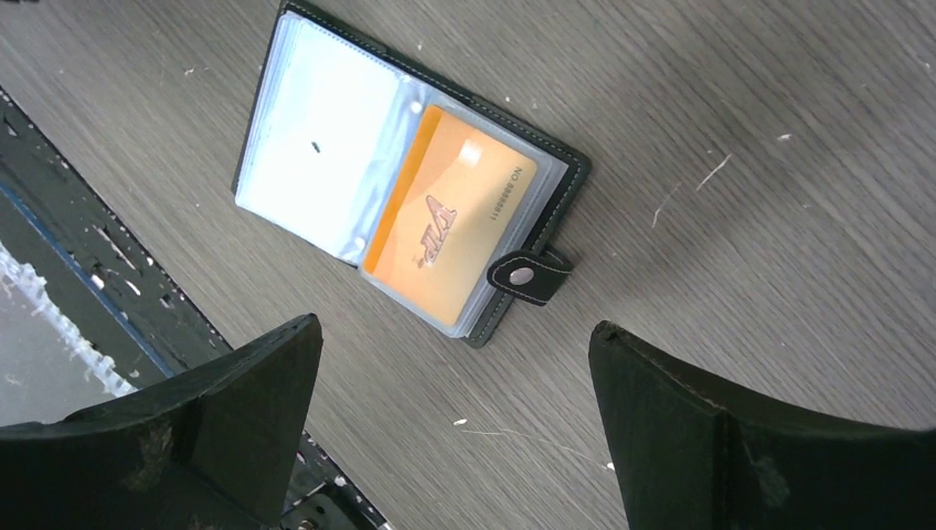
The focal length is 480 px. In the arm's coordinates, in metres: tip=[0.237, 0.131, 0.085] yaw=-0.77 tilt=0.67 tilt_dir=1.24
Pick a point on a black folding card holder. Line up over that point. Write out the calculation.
Black folding card holder: pixel (528, 267)
Going straight down, the gripper lands at: (486, 290)
Error right in the image ≈ 0.015 m
Error up in the image ≈ 0.010 m
Image right, in the arm's axes = (cos(yaw), sin(yaw)) = (cos(-0.77), sin(-0.77)) = (0.718, -0.696)
Image up, in the arm's axes = (-sin(yaw), cos(yaw)) = (0.696, 0.718)
Move = error right · image right + error up · image up = 0.015 · (0.718, -0.696) + 0.010 · (0.696, 0.718) = (0.018, -0.003) m
New position = tip + move = (0.237, 0.131) + (0.018, -0.003) = (0.255, 0.128) m
Distance to move = √(0.018² + (-0.003)²) = 0.018 m
Already lined up (within 0.02 m)? 0.018 < 0.02, so yes
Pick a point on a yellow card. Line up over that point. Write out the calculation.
Yellow card: pixel (466, 176)
Going straight down, the gripper lands at: (486, 290)
Error right in the image ≈ -0.016 m
Error up in the image ≈ 0.041 m
Image right, in the arm's axes = (cos(yaw), sin(yaw)) = (cos(-0.77), sin(-0.77)) = (0.718, -0.696)
Image up, in the arm's axes = (-sin(yaw), cos(yaw)) = (0.696, 0.718)
Move = error right · image right + error up · image up = -0.016 · (0.718, -0.696) + 0.041 · (0.696, 0.718) = (0.017, 0.041) m
New position = tip + move = (0.237, 0.131) + (0.017, 0.041) = (0.254, 0.172) m
Distance to move = √(0.017² + 0.041²) = 0.044 m
Already lined up (within 0.02 m)? 0.044 ≥ 0.02, so no
